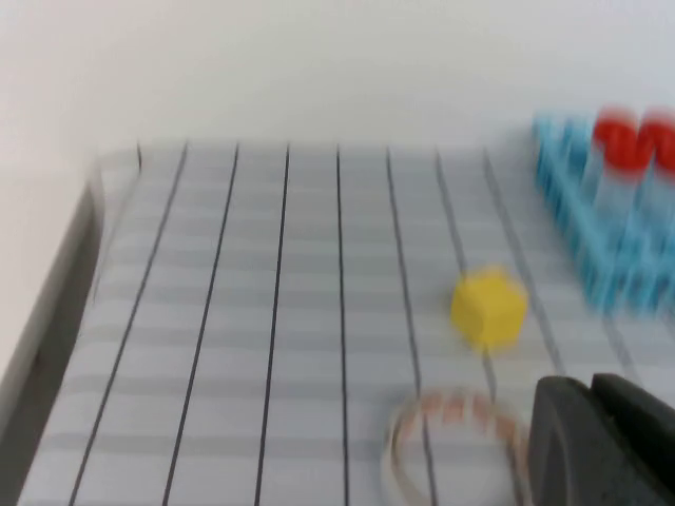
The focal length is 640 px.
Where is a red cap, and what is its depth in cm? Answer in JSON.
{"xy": [627, 158], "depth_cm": 45.5}
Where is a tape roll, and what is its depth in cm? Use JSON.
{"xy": [458, 406], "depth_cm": 41.9}
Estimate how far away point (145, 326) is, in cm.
46.9
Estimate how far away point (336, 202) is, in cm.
61.7
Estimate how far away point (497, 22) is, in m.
0.57
